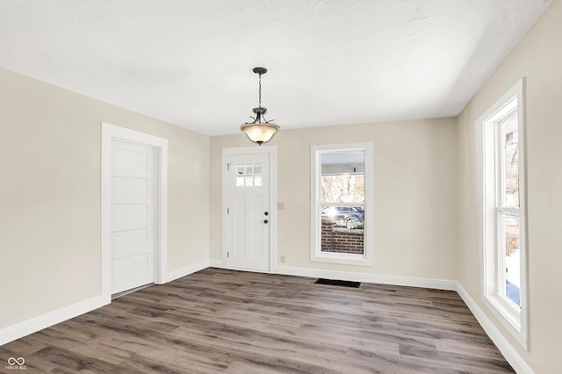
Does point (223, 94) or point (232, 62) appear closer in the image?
point (232, 62)

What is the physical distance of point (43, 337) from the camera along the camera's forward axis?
287cm

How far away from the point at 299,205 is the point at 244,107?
195 cm

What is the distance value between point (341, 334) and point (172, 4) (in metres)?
3.03

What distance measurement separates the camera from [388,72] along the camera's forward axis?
9.32 feet

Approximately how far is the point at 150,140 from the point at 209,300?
2.38 m

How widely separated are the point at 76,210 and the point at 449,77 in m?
4.10

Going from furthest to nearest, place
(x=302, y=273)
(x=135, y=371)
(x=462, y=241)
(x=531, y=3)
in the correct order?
(x=302, y=273) → (x=462, y=241) → (x=135, y=371) → (x=531, y=3)

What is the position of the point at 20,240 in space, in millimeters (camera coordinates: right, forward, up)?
(-2436, 2873, -497)

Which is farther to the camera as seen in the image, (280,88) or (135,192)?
(135,192)

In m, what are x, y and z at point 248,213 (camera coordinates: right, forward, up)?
(-0.57, 5.48, -0.48)

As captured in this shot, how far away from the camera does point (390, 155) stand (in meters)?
4.66

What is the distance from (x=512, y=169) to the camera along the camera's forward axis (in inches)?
109

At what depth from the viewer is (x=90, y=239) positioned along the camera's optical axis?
354 cm

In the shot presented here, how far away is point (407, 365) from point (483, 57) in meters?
2.56

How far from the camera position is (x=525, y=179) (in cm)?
216

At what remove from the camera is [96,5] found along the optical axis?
1.85 m

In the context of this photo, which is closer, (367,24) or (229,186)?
(367,24)

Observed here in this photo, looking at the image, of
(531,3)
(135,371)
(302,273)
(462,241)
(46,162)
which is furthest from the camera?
(302,273)

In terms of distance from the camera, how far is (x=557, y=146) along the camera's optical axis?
5.82 ft

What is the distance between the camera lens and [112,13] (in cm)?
193

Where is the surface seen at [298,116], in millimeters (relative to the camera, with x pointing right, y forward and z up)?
(245, 4391, 1011)

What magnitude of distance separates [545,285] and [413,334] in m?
1.40
